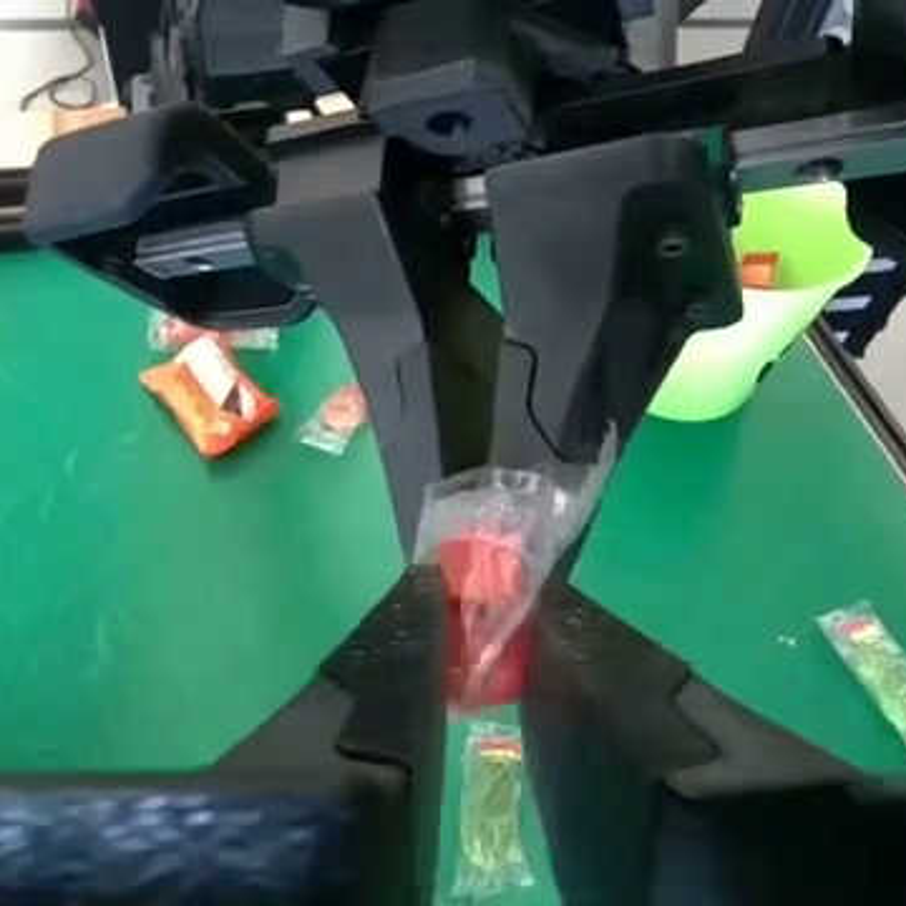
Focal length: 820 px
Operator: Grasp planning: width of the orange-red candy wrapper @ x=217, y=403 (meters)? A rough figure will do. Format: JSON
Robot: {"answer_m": 0.05}
